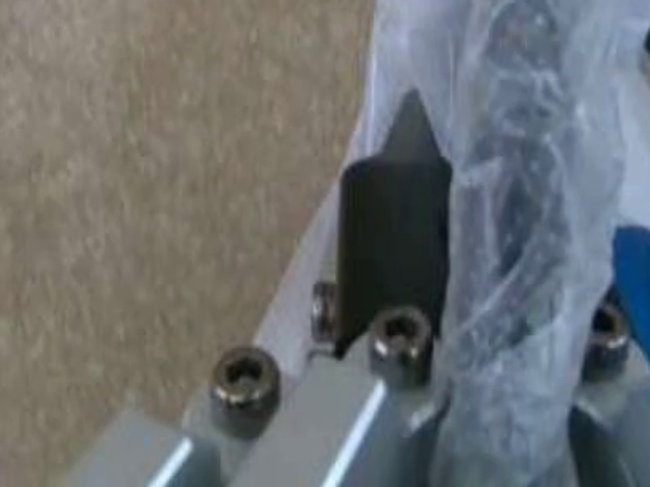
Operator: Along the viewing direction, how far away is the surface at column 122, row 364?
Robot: Roughly 438mm.
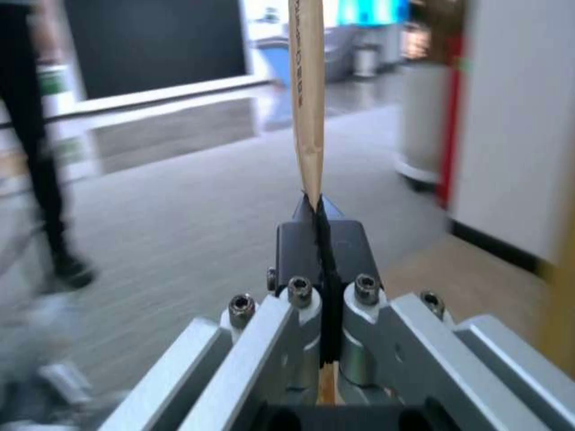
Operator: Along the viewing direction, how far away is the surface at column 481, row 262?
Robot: Roughly 1056mm.
